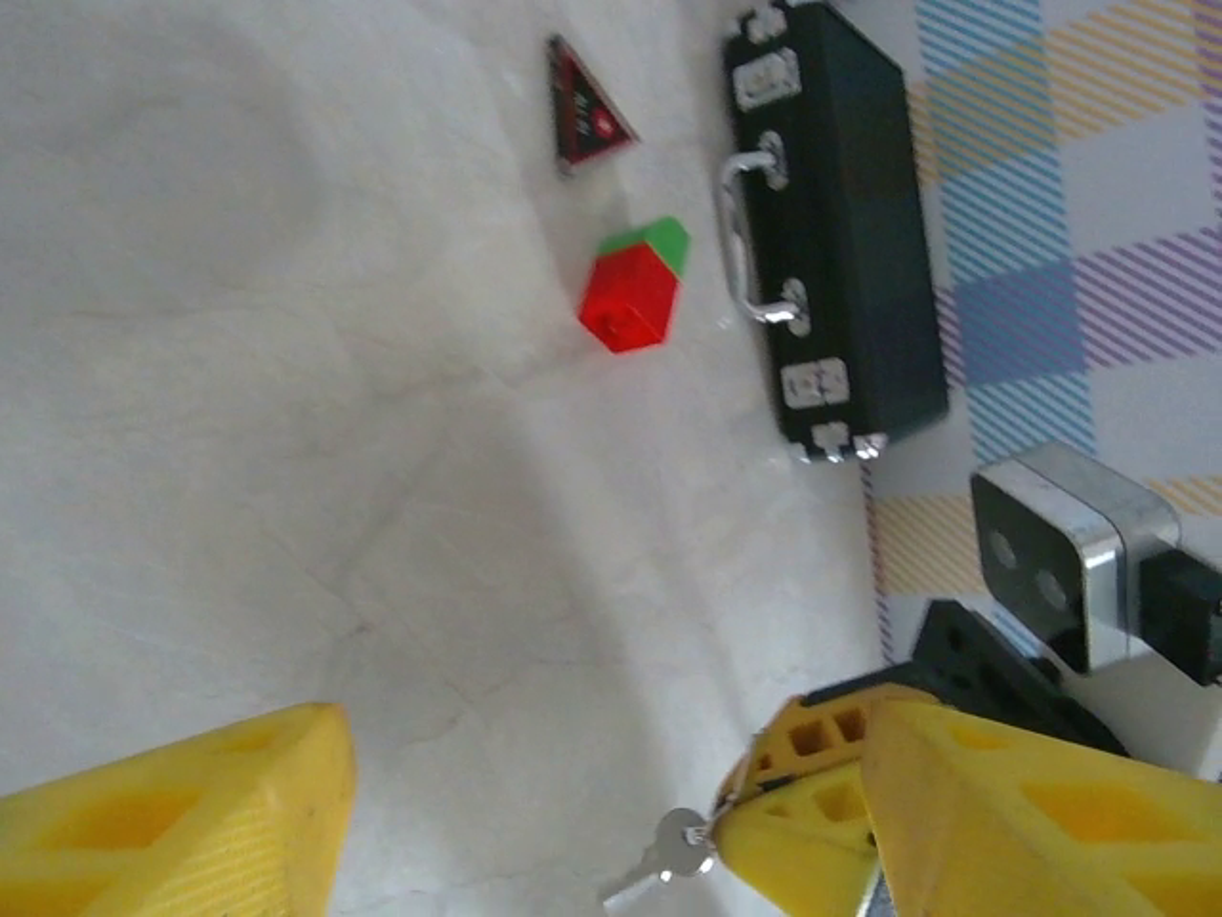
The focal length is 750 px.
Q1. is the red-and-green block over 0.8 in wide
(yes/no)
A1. yes

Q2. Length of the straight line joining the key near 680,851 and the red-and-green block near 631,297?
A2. 9.0 in

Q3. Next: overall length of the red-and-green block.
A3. 2.5 in

